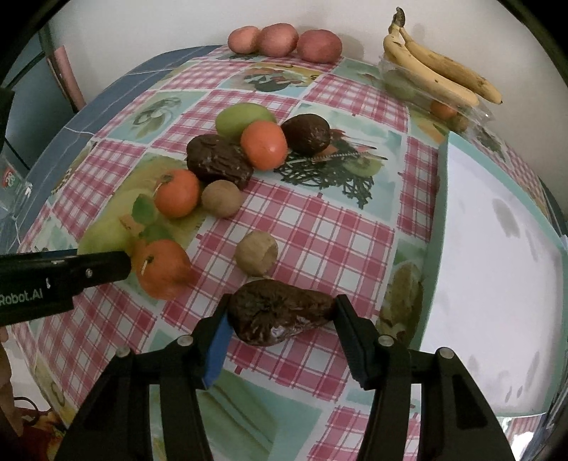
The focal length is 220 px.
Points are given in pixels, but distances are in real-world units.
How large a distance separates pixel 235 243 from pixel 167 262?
0.05 m

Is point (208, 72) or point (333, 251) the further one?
point (208, 72)

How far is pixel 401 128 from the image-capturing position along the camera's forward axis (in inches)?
7.43

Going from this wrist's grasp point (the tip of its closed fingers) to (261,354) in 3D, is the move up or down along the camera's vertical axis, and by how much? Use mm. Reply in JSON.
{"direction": "down", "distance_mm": 27}

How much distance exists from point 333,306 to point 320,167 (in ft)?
0.37

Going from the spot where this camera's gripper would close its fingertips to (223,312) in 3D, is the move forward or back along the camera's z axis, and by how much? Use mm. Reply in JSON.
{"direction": "back", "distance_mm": 37}

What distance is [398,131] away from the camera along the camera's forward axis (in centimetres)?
18.6

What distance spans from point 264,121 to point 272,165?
0.120 ft

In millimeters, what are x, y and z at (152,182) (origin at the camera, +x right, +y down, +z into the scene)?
(-116, -55, 164)

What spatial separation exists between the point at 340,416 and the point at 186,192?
0.559 ft

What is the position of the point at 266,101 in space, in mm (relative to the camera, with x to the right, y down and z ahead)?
(-18, -159, 207)

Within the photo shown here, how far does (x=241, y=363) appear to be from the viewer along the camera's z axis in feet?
0.36

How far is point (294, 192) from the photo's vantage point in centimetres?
15.7

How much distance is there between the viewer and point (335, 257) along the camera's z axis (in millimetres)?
136

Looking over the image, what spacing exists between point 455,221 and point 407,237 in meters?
0.06

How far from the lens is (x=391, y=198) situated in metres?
0.16

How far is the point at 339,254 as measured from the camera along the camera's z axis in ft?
0.45

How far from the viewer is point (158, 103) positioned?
0.23 meters

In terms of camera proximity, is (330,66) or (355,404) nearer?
(355,404)

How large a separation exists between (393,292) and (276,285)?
0.08 m

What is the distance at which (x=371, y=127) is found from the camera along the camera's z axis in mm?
188

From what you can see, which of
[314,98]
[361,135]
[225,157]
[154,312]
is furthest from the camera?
[314,98]

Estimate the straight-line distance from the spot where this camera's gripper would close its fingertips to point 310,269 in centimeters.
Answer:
2.6

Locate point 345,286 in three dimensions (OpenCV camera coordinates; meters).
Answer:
(0.039, 0.026, 0.129)

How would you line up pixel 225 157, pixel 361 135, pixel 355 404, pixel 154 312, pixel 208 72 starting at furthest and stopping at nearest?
pixel 208 72 → pixel 361 135 → pixel 225 157 → pixel 154 312 → pixel 355 404

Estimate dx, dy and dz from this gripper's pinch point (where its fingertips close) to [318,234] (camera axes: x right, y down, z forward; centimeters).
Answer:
(2.3, -4.3, 1.3)

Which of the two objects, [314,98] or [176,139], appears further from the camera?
[314,98]
